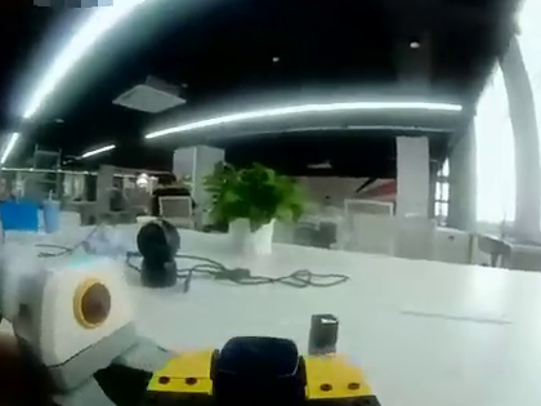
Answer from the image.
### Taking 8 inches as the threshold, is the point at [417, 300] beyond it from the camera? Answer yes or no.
Yes.

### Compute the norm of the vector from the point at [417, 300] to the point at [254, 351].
It comes to 21.0 inches.

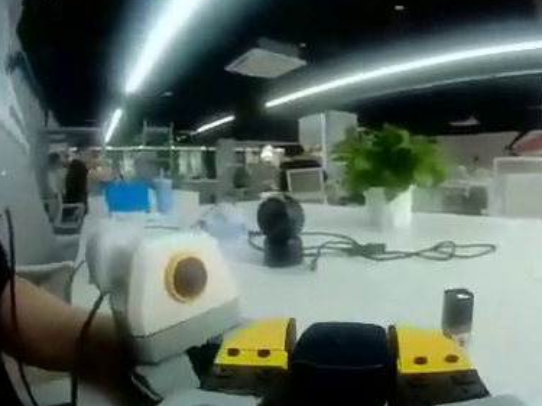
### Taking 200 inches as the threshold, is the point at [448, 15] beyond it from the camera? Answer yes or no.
No.

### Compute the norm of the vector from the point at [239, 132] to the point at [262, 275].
It comes to 207.8 inches.

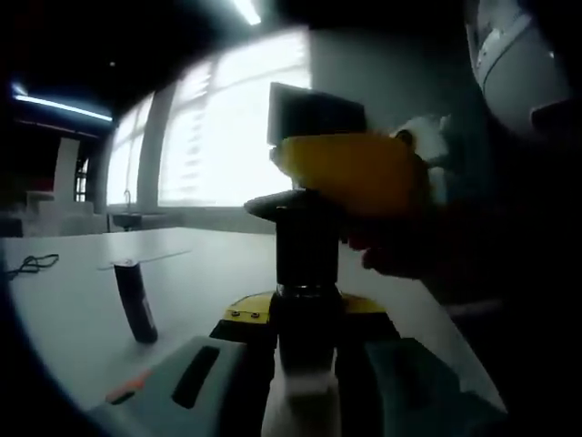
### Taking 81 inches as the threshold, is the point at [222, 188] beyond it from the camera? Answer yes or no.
No.

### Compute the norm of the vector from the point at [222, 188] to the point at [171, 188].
It comes to 29.5 inches.

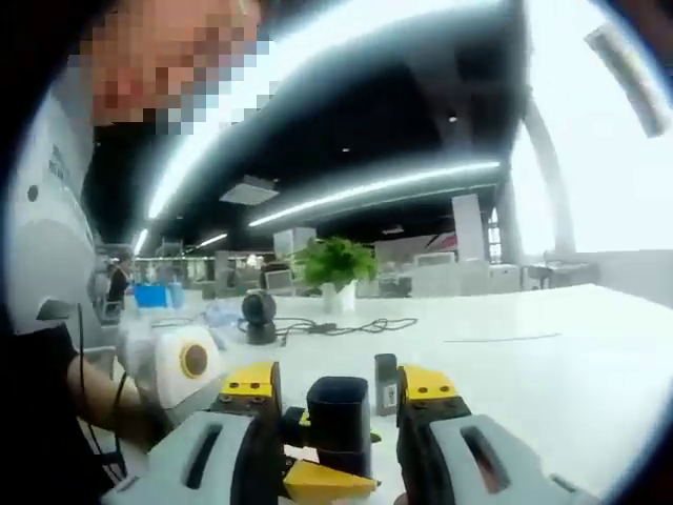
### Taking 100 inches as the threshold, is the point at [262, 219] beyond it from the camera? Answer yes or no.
Yes.

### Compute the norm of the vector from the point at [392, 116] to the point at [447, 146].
It comes to 45.2 inches.

